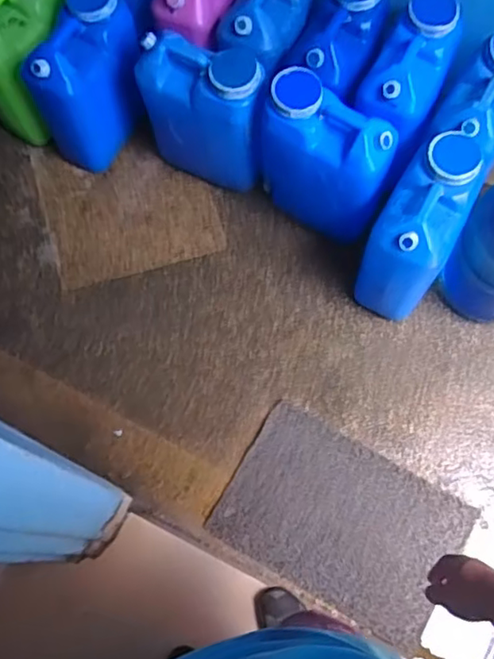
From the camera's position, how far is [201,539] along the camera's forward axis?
1474 millimetres

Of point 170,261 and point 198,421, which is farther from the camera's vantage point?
point 170,261

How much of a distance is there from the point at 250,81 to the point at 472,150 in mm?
537

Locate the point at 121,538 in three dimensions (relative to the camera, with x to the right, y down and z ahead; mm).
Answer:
(-285, 473, 1326)

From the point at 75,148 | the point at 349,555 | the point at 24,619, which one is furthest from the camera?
the point at 75,148

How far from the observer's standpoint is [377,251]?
140.9 cm

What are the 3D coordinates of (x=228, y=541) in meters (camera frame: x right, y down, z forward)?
(-0.047, 0.531, 1.467)

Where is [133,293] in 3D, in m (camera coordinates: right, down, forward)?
(-0.323, -0.100, 1.718)

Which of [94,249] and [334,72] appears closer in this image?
[334,72]

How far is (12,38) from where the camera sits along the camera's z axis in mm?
1611

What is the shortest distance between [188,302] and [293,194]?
0.415 meters

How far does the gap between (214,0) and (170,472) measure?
1208mm

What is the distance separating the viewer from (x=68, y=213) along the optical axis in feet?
5.879

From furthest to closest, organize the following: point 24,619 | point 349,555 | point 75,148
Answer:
point 75,148, point 349,555, point 24,619

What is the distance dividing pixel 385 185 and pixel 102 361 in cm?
86.7

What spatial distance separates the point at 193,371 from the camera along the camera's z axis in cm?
163.3

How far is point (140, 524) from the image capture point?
1336 mm

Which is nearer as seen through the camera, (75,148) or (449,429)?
(449,429)

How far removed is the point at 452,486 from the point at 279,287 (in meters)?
0.711

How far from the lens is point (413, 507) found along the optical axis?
1473mm

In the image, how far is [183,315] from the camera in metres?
1.692

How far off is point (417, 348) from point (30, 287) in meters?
1.091

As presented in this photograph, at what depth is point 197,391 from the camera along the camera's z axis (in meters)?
1.614
